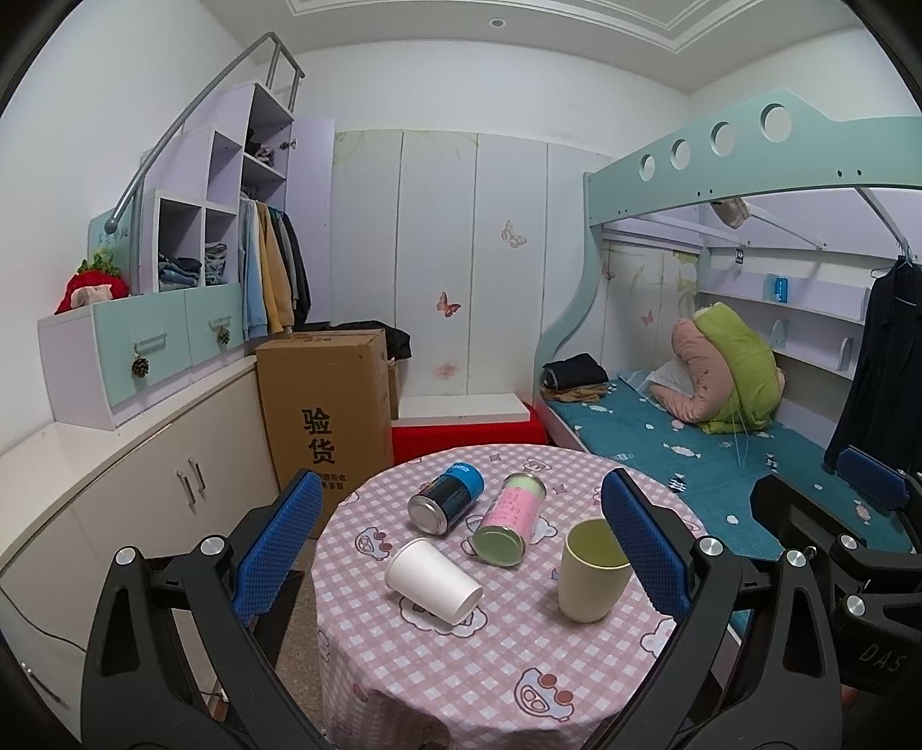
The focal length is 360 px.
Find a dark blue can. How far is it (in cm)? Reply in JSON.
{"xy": [447, 503], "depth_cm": 44.2}
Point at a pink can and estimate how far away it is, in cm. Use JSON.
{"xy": [510, 520], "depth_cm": 38.9}
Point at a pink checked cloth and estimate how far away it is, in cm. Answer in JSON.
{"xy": [507, 652], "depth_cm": 26.6}
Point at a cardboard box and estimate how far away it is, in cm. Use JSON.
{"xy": [326, 416], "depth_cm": 116.3}
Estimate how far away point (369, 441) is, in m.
1.206
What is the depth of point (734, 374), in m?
1.253
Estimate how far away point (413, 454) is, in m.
1.586
